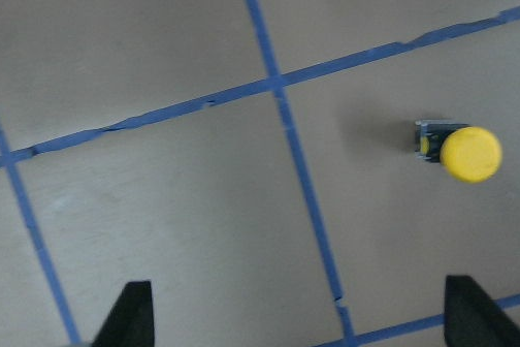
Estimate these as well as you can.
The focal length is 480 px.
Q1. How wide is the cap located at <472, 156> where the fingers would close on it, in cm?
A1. About 4cm

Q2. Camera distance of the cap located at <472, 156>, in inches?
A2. About 13in

